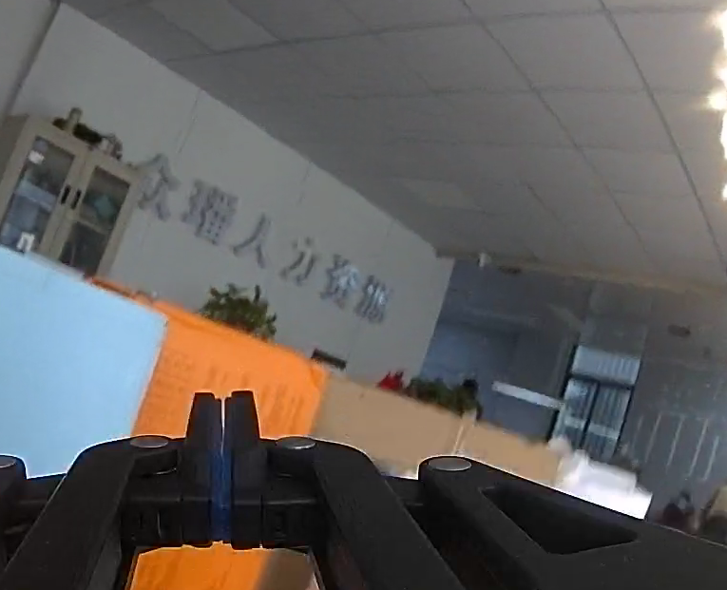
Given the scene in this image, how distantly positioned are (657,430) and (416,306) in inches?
96.52

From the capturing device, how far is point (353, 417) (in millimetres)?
644

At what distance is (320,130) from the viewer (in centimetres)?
462.7

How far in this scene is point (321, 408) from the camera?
0.621m

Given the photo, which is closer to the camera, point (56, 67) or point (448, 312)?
point (56, 67)

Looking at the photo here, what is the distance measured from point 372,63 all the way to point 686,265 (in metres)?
2.883

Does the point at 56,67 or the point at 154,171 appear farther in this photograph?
the point at 154,171

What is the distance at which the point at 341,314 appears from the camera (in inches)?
225.73

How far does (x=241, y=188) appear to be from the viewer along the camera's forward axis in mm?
4809

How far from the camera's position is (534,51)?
293.9 centimetres

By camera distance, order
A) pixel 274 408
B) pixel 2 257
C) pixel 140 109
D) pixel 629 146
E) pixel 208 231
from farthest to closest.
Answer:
1. pixel 208 231
2. pixel 140 109
3. pixel 629 146
4. pixel 274 408
5. pixel 2 257

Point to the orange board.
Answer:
[220,372]

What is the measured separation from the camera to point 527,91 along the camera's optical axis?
3303mm

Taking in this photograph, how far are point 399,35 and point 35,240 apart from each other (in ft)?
7.102

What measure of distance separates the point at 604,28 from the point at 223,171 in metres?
2.848

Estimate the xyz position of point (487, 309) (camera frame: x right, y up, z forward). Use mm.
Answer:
(1156, -140, 6531)

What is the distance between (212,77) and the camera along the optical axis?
422.3 centimetres

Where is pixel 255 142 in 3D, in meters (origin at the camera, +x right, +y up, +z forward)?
(-0.742, 1.062, 4.830)
